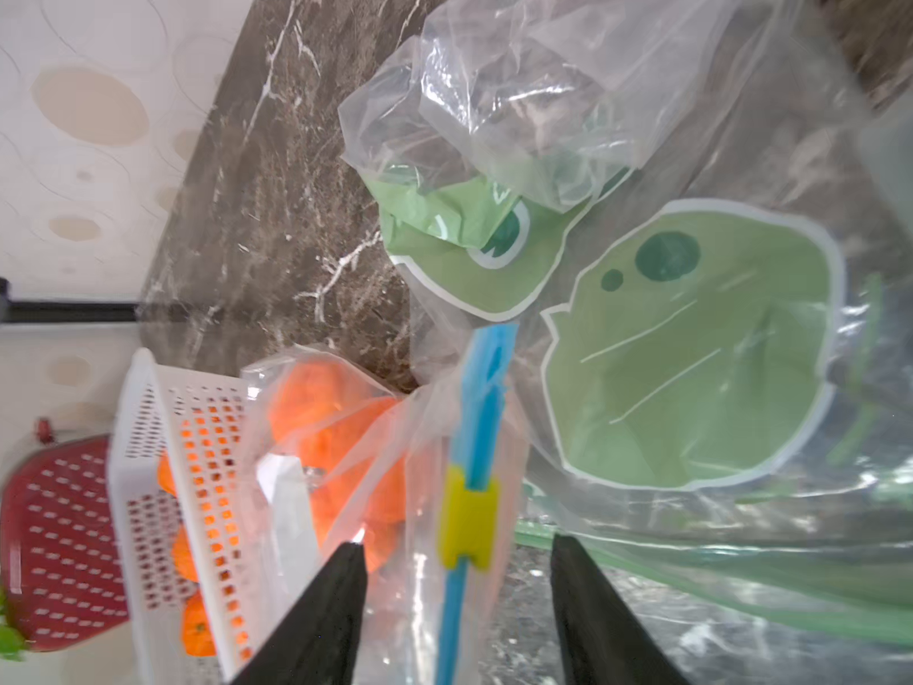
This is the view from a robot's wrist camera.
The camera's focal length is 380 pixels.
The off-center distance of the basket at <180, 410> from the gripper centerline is 24.8 cm left.
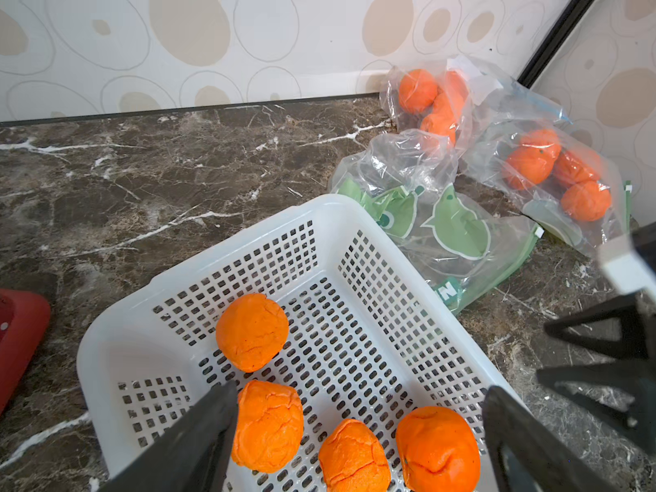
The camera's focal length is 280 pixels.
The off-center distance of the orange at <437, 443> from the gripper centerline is 7.3 cm right.
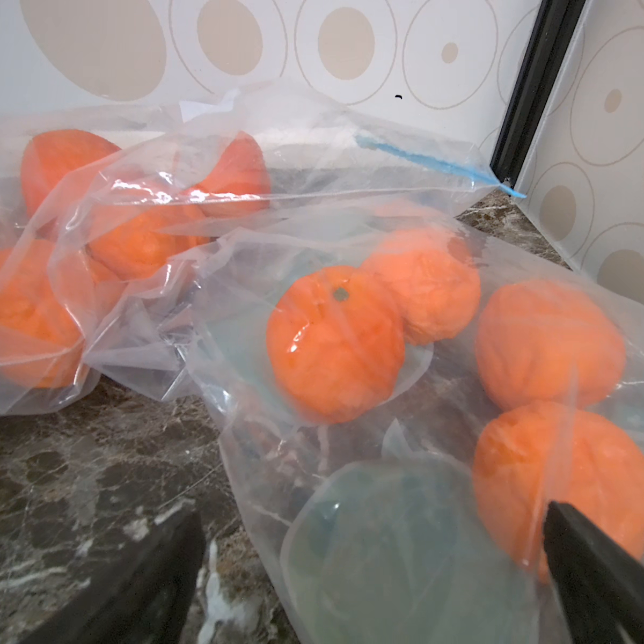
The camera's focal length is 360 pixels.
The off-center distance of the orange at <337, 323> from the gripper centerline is 1.7 cm left.
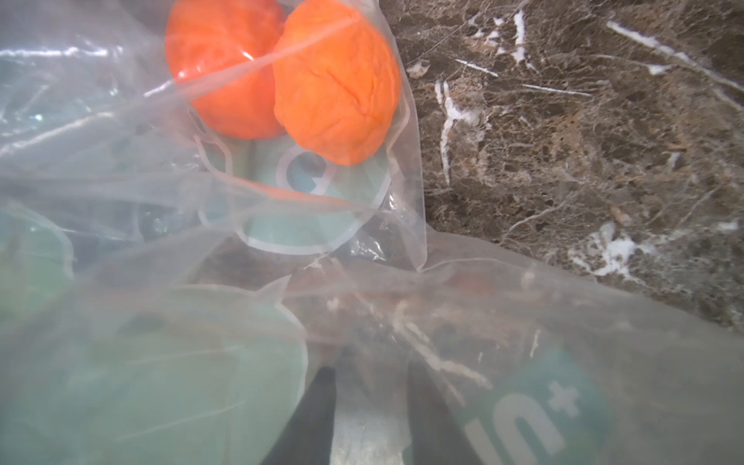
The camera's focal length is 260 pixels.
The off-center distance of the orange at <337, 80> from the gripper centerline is 1.6 cm left.
